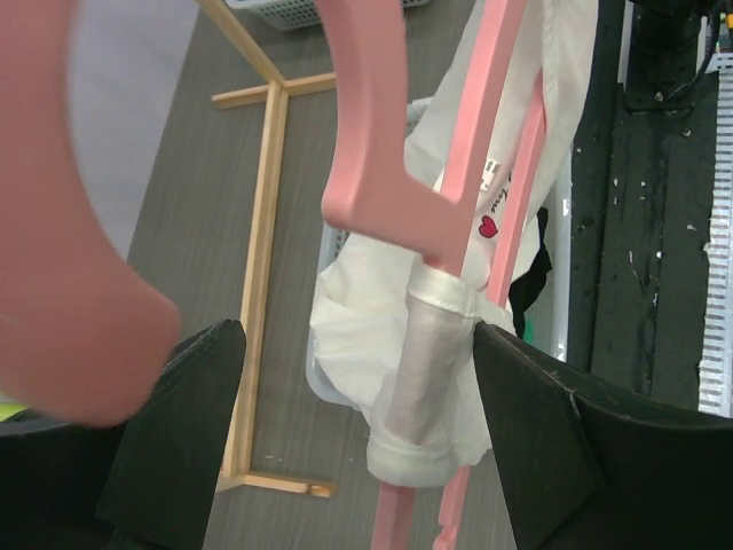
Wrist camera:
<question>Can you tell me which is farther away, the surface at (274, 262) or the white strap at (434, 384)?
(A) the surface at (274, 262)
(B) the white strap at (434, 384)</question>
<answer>A</answer>
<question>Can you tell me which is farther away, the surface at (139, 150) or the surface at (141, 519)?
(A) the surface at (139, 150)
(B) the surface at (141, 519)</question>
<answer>A</answer>
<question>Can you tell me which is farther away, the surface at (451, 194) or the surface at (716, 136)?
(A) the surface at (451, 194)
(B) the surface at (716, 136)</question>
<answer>B</answer>
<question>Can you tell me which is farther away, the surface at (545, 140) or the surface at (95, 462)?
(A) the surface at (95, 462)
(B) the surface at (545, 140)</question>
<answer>B</answer>
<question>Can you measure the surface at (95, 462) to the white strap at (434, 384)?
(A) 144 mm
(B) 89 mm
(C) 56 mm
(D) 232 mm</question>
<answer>B</answer>
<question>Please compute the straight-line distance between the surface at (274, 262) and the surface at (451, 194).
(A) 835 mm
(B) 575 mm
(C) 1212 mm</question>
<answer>B</answer>
